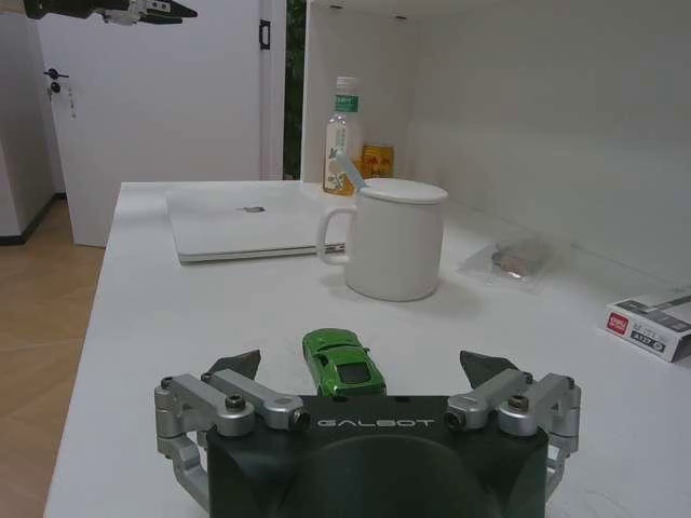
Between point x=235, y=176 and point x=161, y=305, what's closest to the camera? point x=161, y=305
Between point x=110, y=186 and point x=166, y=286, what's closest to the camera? point x=166, y=286
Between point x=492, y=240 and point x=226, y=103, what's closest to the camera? point x=492, y=240
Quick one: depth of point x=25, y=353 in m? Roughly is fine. 1.5
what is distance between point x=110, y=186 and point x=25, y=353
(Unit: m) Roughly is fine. 1.1
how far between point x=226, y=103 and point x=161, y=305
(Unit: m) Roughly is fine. 2.2
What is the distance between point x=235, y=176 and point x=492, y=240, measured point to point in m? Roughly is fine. 2.1
